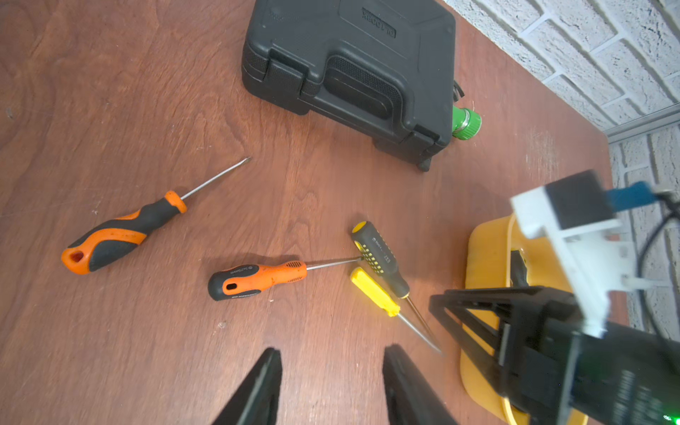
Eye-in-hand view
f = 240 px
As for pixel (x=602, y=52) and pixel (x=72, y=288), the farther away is pixel (x=602, y=52).
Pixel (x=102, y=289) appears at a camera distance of 7.1 in.
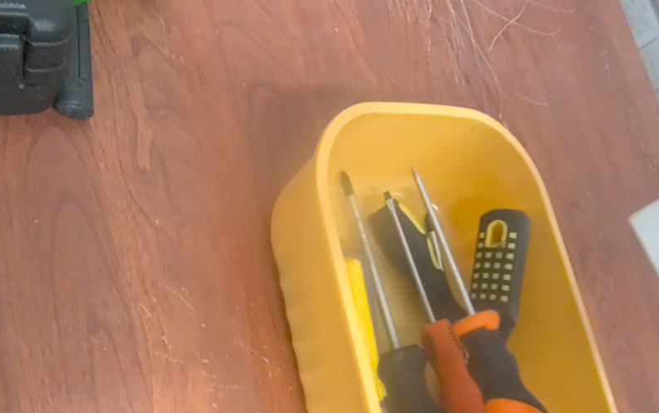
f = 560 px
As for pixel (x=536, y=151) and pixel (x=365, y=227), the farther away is pixel (x=536, y=151).
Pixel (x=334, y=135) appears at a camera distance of 10.9 in.
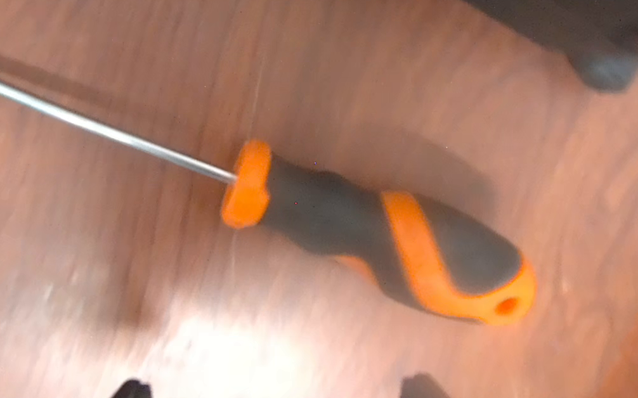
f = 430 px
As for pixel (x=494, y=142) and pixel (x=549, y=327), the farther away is pixel (x=549, y=327).
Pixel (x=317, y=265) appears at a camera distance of 4.9 in.
